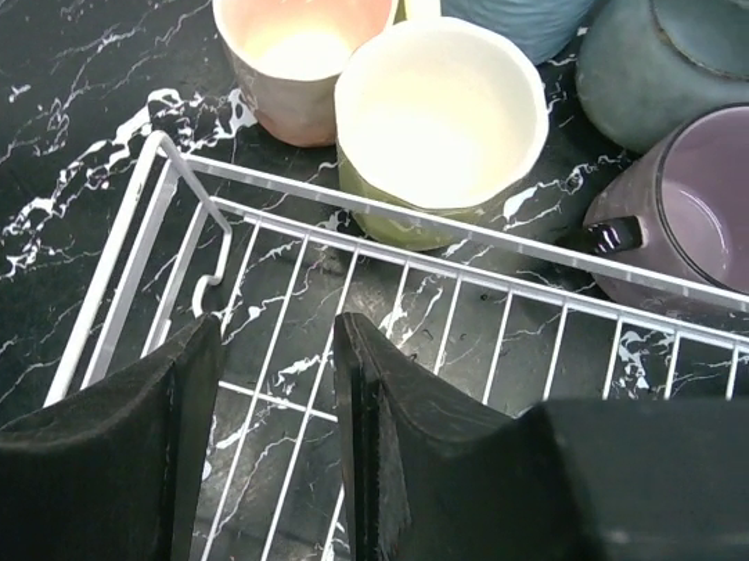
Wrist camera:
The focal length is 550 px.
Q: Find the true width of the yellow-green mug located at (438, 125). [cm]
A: About 8.4cm.
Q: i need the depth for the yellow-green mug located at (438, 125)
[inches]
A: About 8.5in.
